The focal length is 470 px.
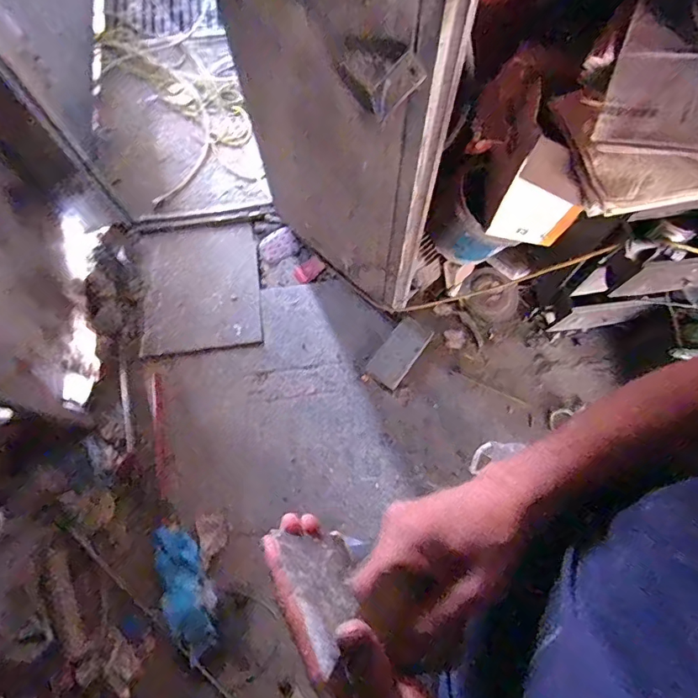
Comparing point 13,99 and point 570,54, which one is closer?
point 570,54

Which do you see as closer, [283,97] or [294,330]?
[283,97]

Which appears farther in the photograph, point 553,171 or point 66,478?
point 66,478

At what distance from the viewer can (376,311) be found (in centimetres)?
159.4

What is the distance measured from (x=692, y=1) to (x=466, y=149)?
521 millimetres

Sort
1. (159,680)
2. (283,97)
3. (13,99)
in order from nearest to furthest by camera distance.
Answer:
(283,97)
(13,99)
(159,680)

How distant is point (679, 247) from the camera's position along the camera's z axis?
101.6 cm

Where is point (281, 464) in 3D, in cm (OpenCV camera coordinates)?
(-21.8, 37.2, 151.1)

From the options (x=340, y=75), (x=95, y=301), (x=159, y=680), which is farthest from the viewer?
(x=95, y=301)

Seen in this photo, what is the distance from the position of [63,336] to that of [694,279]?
1669 mm

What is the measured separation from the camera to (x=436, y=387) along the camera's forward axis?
1562mm

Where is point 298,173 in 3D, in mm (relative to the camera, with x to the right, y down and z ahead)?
(-140, -489, 1312)

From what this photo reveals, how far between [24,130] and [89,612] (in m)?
1.356

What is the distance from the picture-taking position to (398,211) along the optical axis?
110.4 centimetres

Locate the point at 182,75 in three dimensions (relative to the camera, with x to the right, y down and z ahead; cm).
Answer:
(-72.5, -119.5, 205.4)

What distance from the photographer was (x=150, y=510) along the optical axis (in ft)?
4.801

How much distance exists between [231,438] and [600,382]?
1.242m

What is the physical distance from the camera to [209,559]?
1400mm

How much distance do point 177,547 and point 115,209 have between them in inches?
45.36

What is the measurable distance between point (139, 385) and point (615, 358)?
1.569 metres

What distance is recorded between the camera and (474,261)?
4.884ft

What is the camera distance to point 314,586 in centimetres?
34.9

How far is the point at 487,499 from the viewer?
348mm
